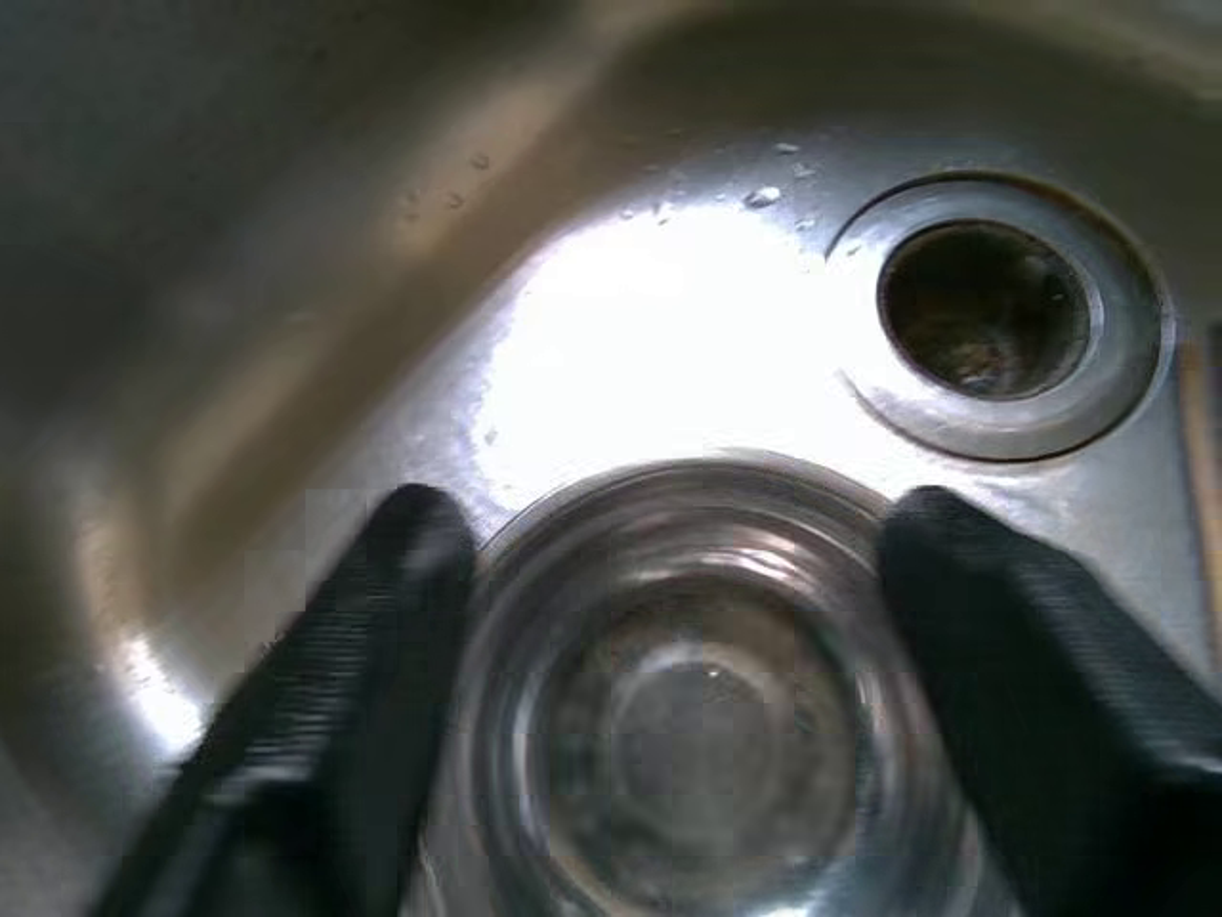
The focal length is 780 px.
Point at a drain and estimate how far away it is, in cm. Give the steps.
Position in the image: (986, 306)
Edge pixels: (851, 339), (1155, 294)
Size in pixels = √((1155 - 851)² + (339 - 294)²) = 307 px
True size ≈ 8.9 cm
Depth = focal length · true size / size in pixels = 780 · 8.9 / 307 = 22.6 cm
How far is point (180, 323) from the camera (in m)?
0.223
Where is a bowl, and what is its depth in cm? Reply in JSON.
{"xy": [695, 707], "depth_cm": 17.4}
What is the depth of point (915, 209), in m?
0.243
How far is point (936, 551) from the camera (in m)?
0.085
